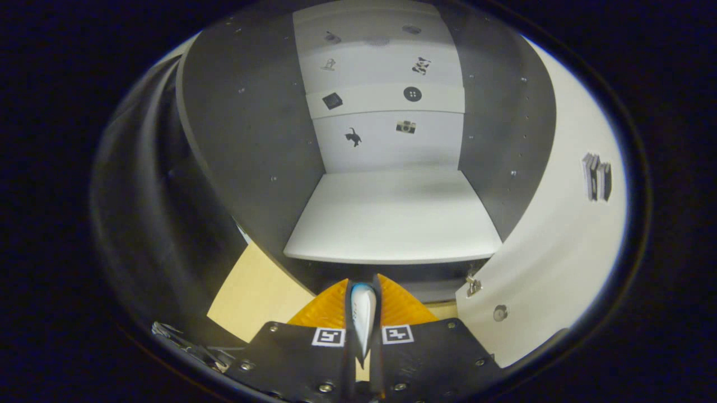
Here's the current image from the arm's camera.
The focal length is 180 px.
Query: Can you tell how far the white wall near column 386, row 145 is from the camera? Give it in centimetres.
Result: 40.3cm.
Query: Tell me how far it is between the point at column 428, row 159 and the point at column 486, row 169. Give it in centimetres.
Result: 16.3cm.
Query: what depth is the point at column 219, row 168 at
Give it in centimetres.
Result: 15.0cm.
